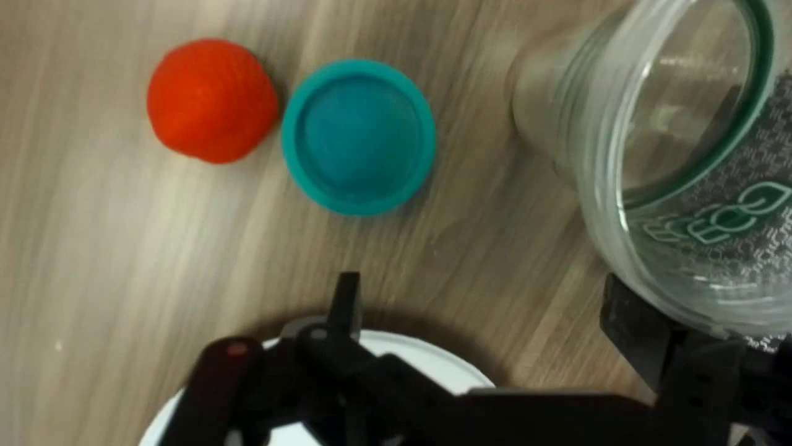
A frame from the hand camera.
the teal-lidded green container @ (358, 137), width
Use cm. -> about 5.0 cm
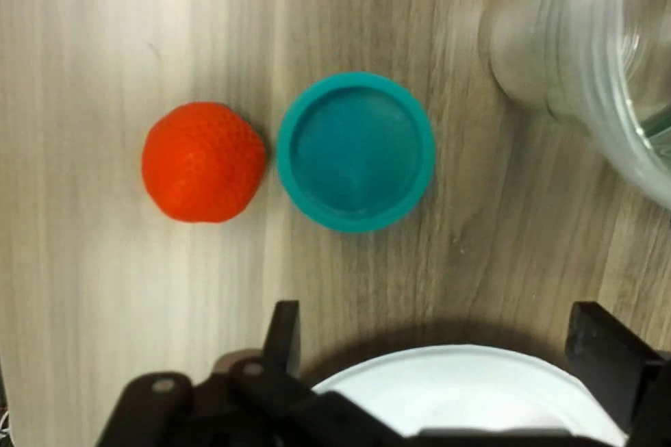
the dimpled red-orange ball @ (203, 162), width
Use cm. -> about 4.4 cm
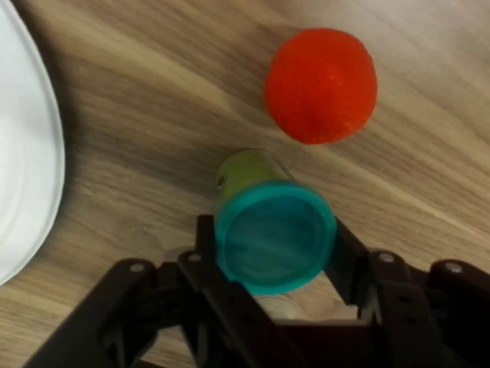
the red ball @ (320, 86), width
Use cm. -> about 4.1 cm
